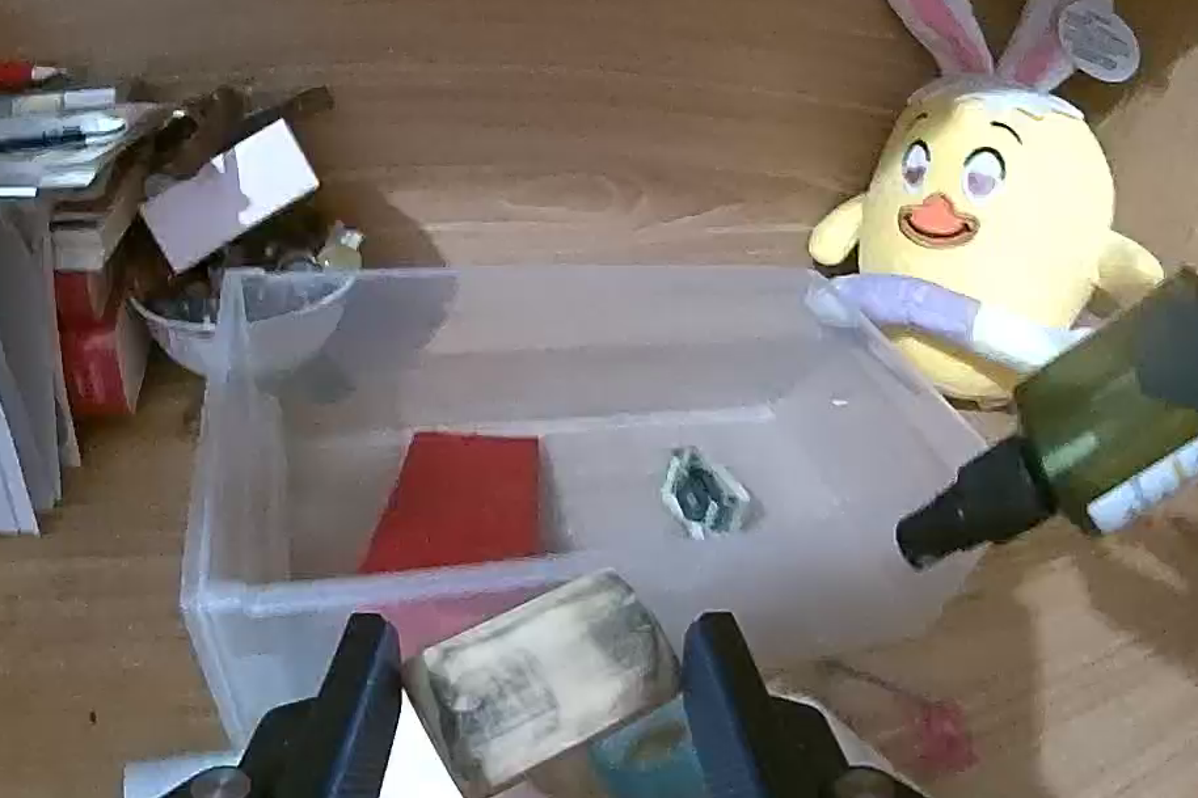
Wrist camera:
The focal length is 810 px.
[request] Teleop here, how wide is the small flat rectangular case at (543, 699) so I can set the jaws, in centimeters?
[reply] approximately 2.3 cm
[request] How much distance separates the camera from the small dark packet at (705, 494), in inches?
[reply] approximately 12.2 in
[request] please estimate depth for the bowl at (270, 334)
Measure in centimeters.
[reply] approximately 30.6 cm
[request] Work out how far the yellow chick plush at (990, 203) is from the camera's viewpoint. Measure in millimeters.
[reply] approximately 345 mm
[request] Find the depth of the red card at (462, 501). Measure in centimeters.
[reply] approximately 29.2 cm
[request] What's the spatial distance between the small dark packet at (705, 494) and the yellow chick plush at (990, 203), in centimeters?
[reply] approximately 21.2 cm
